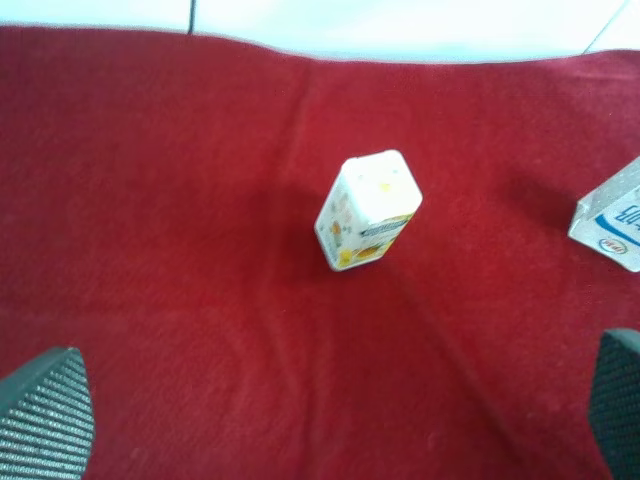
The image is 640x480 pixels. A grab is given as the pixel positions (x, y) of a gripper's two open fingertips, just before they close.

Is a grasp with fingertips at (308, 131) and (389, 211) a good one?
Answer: No

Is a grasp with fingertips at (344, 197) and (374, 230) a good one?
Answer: No

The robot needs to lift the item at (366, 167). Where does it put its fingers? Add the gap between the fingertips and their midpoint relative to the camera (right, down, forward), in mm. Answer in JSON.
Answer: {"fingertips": [[317, 201], [416, 224]], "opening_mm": 68, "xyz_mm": [29, -19, 402]}

